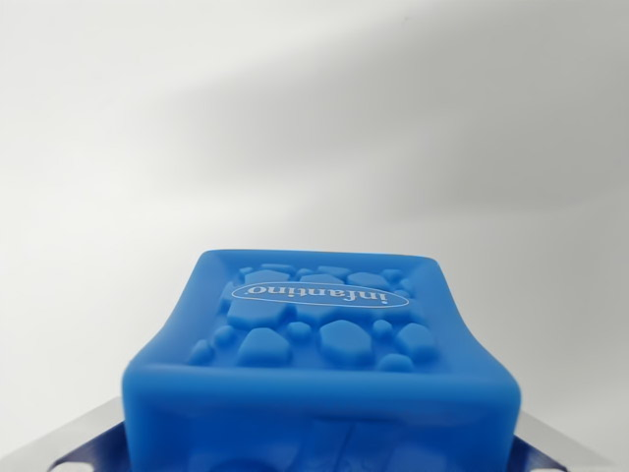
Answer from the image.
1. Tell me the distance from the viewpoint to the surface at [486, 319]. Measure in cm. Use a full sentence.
Looking through the camera, the surface at [486, 319] is about 25.0 centimeters away.
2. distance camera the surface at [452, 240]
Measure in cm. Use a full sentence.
Seen from the camera, the surface at [452, 240] lies at a depth of 23.8 centimeters.
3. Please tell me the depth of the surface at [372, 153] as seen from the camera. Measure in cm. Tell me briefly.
The surface at [372, 153] is at a depth of 22.6 centimeters.
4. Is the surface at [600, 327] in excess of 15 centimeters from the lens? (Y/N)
Y
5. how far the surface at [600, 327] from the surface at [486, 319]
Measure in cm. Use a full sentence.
In the real scene, the surface at [600, 327] and the surface at [486, 319] are separated by 5.7 centimeters, point to point.
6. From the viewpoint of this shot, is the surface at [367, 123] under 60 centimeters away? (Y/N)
Y
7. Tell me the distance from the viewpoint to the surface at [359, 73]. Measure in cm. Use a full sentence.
The distance from the camera to the surface at [359, 73] is 21.6 centimeters.
